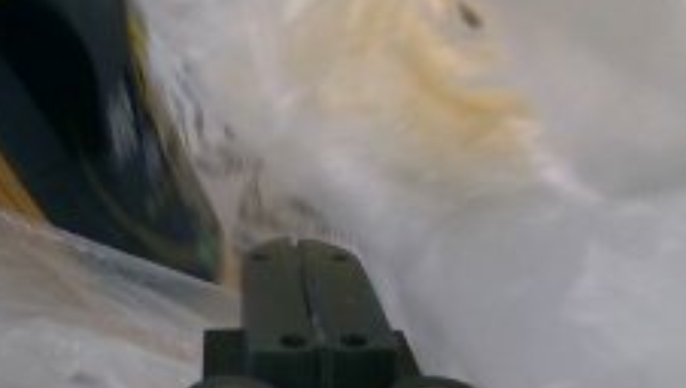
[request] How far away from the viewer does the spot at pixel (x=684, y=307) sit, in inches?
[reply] 6.4 in
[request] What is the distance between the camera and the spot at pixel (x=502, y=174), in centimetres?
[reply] 19.5 cm
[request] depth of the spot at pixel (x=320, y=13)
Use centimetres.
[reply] 24.5 cm
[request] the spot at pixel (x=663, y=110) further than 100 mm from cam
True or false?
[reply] true
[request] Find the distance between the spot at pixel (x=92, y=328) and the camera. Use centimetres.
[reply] 15.4 cm
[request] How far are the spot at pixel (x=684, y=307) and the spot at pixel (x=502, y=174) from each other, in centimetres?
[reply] 5.6 cm
